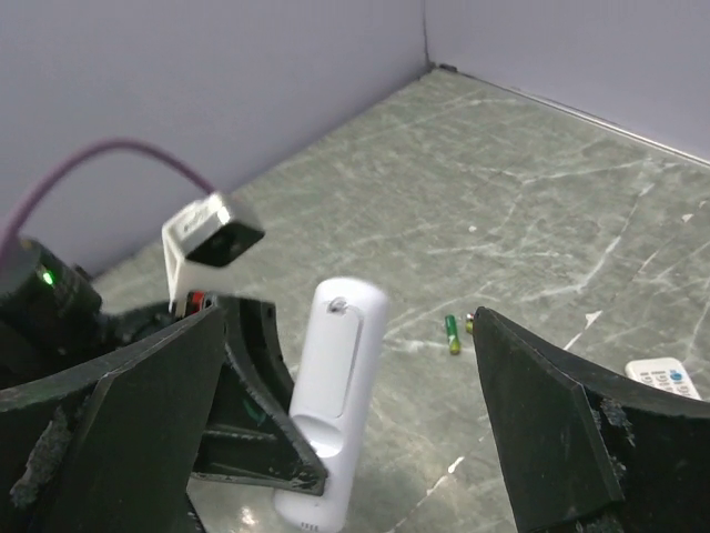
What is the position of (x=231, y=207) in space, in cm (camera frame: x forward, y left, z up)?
(25.7, 7.8, 3.4)

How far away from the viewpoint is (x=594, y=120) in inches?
26.18

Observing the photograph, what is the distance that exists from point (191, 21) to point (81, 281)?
17.60 inches

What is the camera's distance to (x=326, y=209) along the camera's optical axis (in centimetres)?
63.2

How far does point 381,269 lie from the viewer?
0.546 m

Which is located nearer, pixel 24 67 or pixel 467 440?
pixel 467 440

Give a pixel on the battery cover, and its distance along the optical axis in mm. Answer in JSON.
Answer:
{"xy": [346, 362], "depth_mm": 239}

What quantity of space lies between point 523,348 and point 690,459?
5.3 cm

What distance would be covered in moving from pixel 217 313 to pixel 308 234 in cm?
46.4

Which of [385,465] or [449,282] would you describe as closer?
[385,465]

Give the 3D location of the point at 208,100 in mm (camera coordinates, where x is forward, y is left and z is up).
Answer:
(631, 226, 238)

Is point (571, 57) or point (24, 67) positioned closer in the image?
point (24, 67)

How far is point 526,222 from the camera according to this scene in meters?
0.556

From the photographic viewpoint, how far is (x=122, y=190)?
2.035 ft

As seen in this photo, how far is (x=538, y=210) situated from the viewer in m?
0.566

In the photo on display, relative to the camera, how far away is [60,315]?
0.245 meters

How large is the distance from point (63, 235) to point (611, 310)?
2.302 feet

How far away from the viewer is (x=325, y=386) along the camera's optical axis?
240 mm
